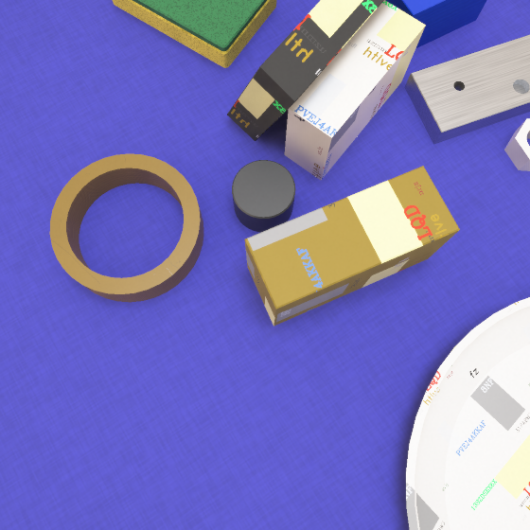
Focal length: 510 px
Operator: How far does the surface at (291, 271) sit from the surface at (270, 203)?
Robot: 6 centimetres
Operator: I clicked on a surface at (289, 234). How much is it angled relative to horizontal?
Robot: 0°
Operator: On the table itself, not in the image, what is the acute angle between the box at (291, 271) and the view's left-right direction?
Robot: 24°
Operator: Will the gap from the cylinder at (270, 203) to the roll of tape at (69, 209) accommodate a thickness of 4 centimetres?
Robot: Nope
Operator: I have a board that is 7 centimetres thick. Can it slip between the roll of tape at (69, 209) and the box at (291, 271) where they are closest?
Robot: Nope
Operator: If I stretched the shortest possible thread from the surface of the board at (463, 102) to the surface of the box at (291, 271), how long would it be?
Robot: 6 centimetres
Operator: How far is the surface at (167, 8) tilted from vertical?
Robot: 89°
